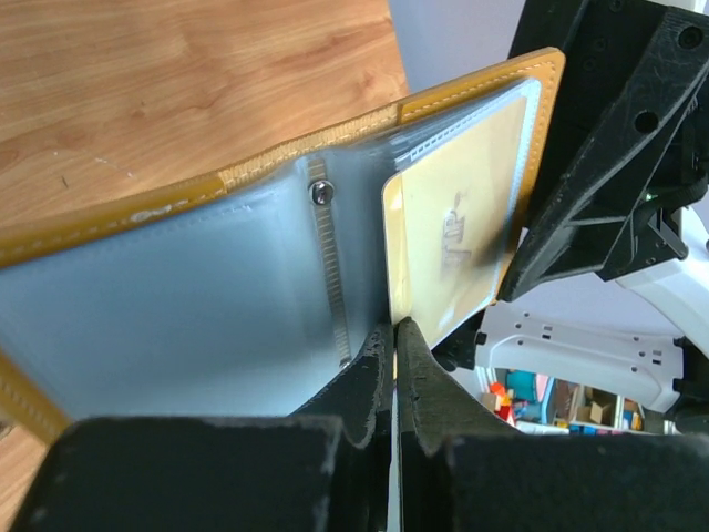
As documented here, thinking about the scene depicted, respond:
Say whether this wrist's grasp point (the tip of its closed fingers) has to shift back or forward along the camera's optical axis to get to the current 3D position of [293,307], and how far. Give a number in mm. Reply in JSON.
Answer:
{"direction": "back", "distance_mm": 23}

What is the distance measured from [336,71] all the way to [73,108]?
0.960 feet

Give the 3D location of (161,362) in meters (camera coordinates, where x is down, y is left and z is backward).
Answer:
(0.022, 0.044, -0.114)

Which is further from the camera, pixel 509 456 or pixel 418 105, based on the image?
pixel 418 105

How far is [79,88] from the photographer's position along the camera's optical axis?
0.315 metres

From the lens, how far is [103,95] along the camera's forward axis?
1.073 feet

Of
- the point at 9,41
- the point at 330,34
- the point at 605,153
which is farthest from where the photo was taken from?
the point at 330,34

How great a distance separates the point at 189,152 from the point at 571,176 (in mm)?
305

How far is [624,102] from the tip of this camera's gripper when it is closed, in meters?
0.112

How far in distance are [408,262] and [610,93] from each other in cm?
11.1

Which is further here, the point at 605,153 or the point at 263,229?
the point at 605,153

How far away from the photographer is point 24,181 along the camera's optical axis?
292 mm

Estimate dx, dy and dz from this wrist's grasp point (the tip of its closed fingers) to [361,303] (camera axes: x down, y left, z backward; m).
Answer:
(-0.008, 0.011, 0.010)

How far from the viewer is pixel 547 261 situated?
179 millimetres

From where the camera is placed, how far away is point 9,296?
0.091 m

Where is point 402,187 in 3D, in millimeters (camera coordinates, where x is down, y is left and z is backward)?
(-19, -12, -118)

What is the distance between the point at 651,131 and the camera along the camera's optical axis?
156 mm

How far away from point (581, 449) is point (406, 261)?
10.5 cm

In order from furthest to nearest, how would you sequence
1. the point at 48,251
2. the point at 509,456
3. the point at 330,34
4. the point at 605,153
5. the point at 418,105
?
the point at 330,34, the point at 605,153, the point at 418,105, the point at 48,251, the point at 509,456

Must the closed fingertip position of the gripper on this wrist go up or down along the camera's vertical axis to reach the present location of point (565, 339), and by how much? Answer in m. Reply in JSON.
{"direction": "down", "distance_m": 0.056}

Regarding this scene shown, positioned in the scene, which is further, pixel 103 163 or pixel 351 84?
pixel 351 84

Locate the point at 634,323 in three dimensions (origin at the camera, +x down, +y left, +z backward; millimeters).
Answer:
(93, -459, -740)

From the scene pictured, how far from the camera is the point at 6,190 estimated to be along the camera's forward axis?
0.285 m

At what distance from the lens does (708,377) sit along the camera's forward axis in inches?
15.76

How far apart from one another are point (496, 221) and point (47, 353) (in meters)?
0.130

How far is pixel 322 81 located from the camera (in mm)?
513
